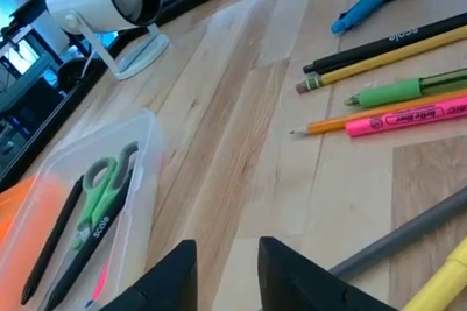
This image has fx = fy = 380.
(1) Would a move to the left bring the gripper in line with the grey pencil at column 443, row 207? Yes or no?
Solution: no
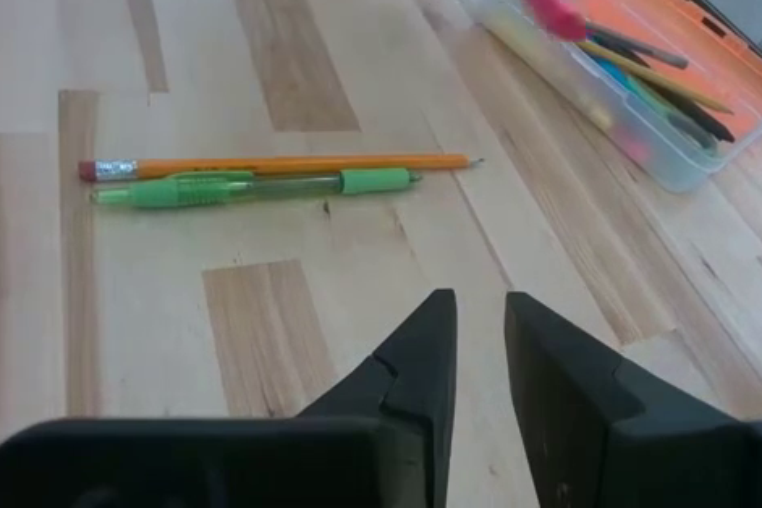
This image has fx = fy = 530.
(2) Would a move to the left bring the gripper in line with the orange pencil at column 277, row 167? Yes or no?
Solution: yes
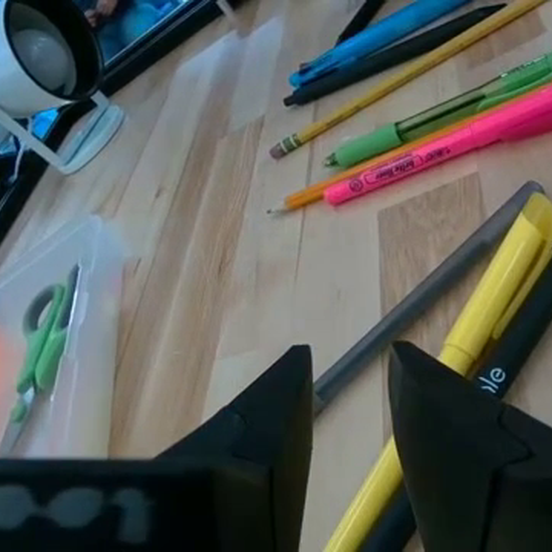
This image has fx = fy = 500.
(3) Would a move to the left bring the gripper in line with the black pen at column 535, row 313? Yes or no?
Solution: no
